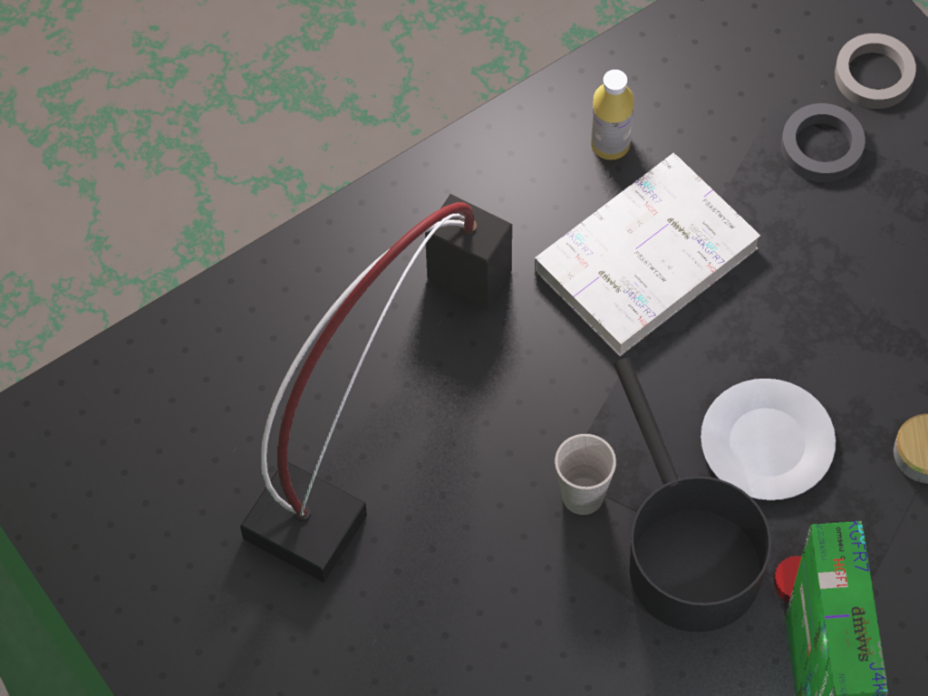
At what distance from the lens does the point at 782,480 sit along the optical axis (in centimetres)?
329.7

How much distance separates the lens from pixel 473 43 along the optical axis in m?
4.72

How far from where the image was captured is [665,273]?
3406mm

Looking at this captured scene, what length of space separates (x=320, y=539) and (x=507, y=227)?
46.6cm

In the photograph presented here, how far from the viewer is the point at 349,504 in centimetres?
325.1

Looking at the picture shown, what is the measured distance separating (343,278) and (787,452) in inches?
24.59

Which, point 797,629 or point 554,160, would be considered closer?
point 797,629

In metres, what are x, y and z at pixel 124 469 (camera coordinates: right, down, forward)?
(-0.432, 0.155, 3.324)

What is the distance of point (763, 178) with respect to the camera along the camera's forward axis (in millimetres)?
3511

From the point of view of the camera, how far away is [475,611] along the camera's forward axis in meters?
3.23

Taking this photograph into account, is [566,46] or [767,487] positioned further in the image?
[566,46]

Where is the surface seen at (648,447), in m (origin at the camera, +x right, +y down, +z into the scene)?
(0.228, 0.122, 3.225)

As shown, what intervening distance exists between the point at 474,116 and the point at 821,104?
18.51 inches

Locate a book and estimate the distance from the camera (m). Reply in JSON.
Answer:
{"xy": [646, 254], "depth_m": 3.419}

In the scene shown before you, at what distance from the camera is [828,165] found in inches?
137.45

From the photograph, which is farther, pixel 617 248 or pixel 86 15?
pixel 86 15

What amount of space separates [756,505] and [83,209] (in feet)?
5.81

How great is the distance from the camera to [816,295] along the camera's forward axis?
3428 mm
